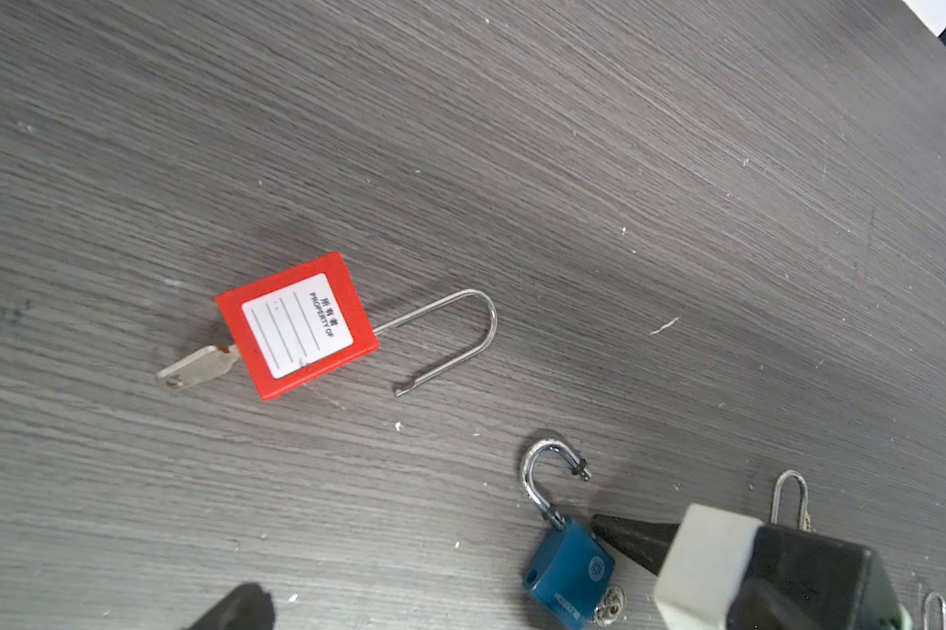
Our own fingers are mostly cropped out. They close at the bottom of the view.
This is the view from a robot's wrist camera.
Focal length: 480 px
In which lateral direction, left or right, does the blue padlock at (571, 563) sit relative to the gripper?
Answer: Right
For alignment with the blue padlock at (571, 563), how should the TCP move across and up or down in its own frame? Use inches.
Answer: 1.5 inches to the right / 4.0 inches down
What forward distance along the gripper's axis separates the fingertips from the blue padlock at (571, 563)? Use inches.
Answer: 3.8 inches
